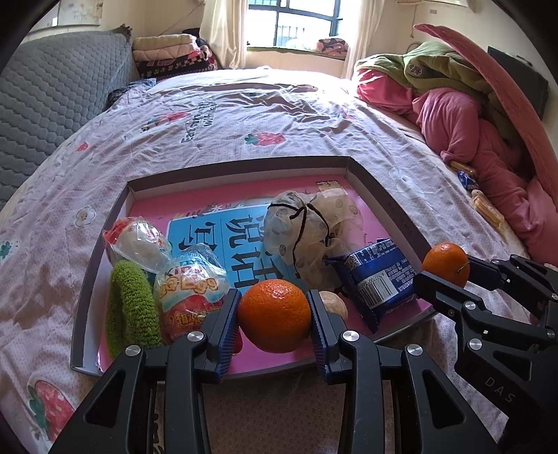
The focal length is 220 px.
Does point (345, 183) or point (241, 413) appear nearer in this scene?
point (241, 413)

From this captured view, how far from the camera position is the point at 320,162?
0.270 meters

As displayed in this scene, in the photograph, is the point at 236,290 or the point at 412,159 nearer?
the point at 236,290

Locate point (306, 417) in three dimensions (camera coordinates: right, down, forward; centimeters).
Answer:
(2.0, 11.6, 10.4)

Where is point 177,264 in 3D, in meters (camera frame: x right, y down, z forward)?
(-0.060, 0.015, 0.121)

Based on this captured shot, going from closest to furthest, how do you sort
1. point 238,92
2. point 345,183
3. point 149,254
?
1. point 149,254
2. point 345,183
3. point 238,92

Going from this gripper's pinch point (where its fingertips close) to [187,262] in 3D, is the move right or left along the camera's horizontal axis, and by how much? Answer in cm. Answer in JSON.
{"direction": "left", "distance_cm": 5.3}

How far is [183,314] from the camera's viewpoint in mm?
102

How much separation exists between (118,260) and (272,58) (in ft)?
9.376

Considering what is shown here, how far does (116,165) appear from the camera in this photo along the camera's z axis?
0.281 metres

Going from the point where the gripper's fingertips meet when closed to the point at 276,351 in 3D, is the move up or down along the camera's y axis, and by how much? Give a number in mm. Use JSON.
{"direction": "down", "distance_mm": 21}

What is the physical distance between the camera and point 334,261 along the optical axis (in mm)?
162

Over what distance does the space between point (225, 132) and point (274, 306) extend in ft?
1.210

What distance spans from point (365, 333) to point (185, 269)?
13.3cm

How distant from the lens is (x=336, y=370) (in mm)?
64

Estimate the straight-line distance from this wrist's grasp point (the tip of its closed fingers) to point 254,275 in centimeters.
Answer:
4.7

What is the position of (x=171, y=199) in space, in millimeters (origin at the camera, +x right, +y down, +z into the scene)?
(-128, -49, 238)

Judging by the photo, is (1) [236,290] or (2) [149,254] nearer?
(1) [236,290]

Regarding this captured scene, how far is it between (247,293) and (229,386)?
0.240 feet

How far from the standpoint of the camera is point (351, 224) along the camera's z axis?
0.174m

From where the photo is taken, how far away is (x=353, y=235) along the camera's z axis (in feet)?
0.568

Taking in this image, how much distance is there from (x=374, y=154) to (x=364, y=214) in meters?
0.193

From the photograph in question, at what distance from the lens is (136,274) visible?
105mm

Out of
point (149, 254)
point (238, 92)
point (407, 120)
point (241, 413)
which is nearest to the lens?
point (241, 413)

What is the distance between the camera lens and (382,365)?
6.3 centimetres

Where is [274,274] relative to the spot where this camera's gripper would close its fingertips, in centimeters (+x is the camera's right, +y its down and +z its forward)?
(-0.1, -0.6, 4.4)

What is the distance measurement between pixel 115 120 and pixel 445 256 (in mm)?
759
